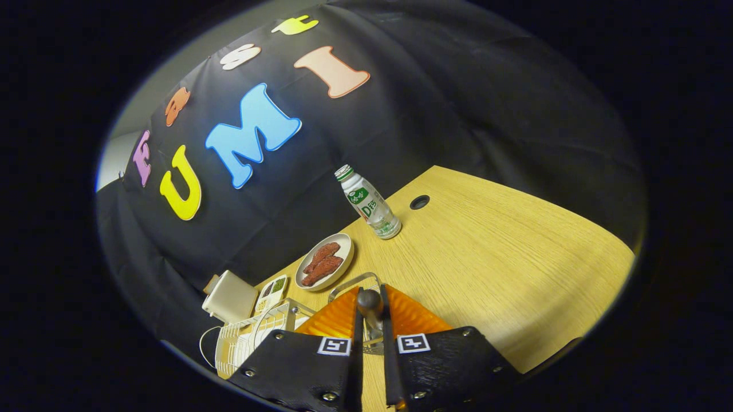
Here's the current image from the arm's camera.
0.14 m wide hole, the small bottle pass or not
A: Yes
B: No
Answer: A
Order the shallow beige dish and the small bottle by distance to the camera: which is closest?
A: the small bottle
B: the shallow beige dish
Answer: A
